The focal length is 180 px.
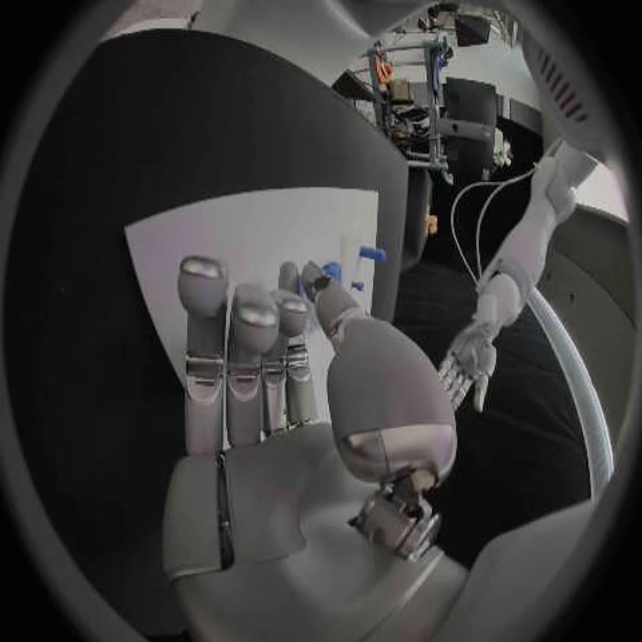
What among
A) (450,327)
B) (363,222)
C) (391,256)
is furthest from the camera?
(450,327)

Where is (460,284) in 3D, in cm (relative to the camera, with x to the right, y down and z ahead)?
(231.7, -46.1, 232.5)

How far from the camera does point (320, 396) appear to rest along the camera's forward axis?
303 millimetres

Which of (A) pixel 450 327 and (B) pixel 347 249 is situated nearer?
(B) pixel 347 249

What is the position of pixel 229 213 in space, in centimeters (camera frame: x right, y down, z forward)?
(-6.3, -6.3, 11.5)

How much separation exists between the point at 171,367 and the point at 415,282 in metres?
2.739

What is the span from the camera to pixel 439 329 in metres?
1.580

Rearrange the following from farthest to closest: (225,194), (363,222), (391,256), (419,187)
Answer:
(419,187)
(391,256)
(363,222)
(225,194)

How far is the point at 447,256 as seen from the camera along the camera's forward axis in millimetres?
2682

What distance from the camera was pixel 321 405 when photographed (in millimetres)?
316

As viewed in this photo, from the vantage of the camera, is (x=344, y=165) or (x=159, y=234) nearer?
(x=159, y=234)

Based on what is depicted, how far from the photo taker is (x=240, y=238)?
0.127 meters

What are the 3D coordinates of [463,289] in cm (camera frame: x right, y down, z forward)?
(223.5, -37.2, 218.8)

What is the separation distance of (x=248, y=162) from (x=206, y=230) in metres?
0.057

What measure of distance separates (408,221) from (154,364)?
1.767 m

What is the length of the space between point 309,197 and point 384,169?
29.7 cm

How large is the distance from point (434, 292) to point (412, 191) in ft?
4.314

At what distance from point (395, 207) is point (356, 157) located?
30.8 cm

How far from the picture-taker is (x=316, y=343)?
0.248m

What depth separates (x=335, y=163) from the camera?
205mm

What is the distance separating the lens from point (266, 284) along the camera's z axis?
15.8cm

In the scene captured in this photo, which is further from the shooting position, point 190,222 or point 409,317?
point 409,317

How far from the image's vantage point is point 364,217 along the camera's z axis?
0.291m
